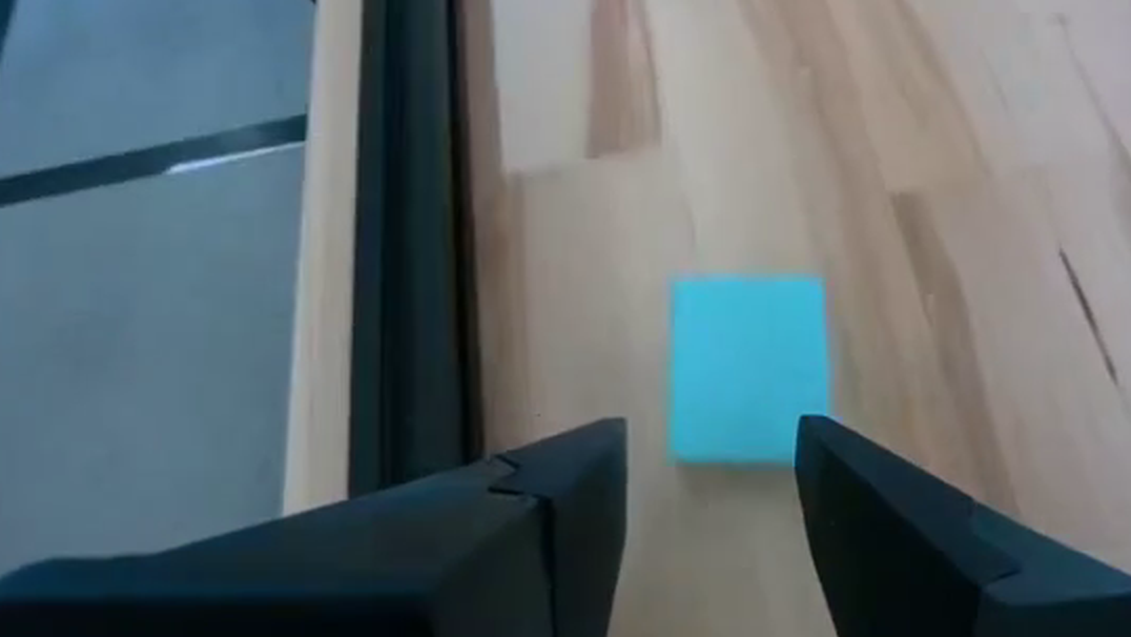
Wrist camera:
Prompt: Quick check: the light cyan block wider than 1 centimetre?
Response: yes

Prompt: Give me the range from the camera to the light cyan block.
Response: approximately 12.2 centimetres

